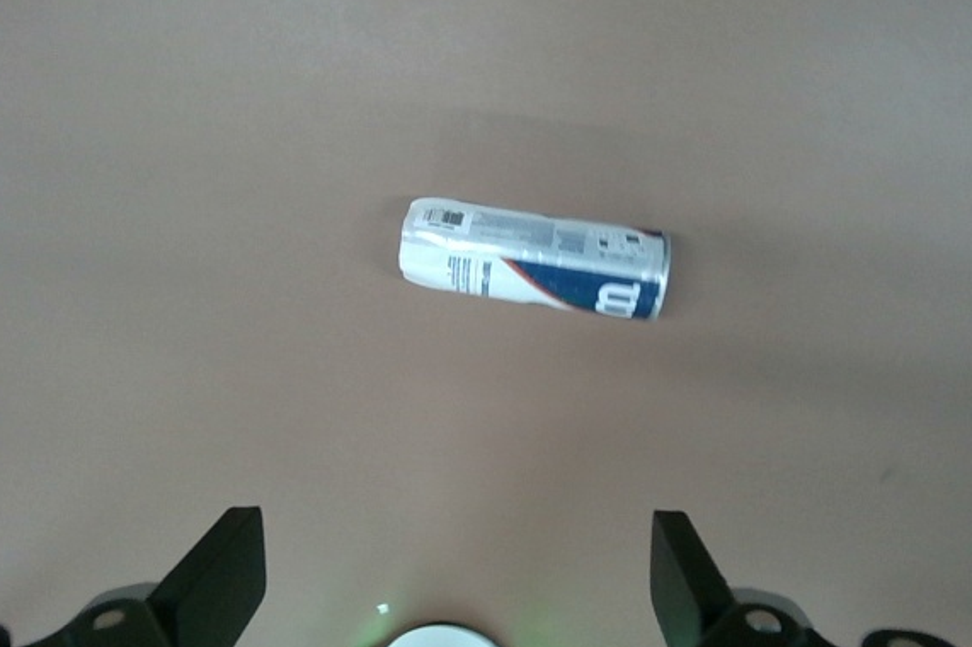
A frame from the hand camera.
* **shift to point the gripper at the can at x=567, y=264:** 62 millimeters right; 58 millimeters up
* **fingertips to the can at x=567, y=264 along approach axis:** 351 millimeters
